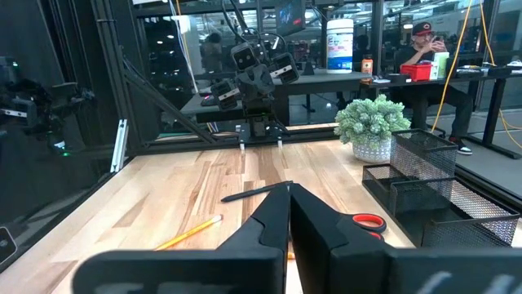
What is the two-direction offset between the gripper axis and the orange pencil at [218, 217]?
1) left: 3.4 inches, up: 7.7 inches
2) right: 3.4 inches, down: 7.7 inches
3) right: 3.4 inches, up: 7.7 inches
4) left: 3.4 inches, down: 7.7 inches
4

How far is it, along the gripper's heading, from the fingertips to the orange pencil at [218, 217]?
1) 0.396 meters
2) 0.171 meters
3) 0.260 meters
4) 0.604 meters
3

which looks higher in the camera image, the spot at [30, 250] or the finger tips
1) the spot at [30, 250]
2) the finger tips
2

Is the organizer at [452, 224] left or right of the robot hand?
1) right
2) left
1

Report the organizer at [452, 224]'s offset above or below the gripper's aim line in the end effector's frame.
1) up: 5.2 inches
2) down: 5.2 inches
2

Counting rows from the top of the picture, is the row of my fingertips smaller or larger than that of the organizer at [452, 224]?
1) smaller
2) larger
1

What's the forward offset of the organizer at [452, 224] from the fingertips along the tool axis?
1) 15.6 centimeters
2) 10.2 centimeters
1

